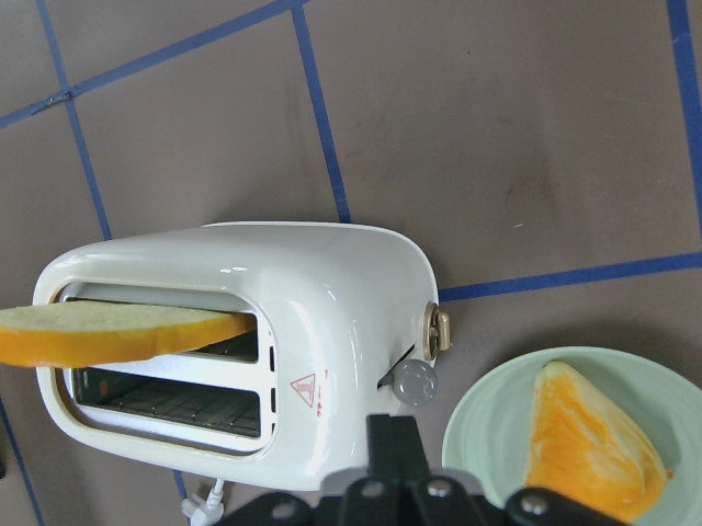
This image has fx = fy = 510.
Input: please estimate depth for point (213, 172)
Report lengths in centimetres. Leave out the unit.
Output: 42.9
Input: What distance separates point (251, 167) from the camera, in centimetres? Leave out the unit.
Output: 41.5
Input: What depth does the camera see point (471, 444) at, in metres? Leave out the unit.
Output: 0.392
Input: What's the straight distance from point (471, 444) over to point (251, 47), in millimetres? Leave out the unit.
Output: 352
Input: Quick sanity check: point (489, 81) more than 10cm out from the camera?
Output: yep
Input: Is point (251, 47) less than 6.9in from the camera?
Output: nope
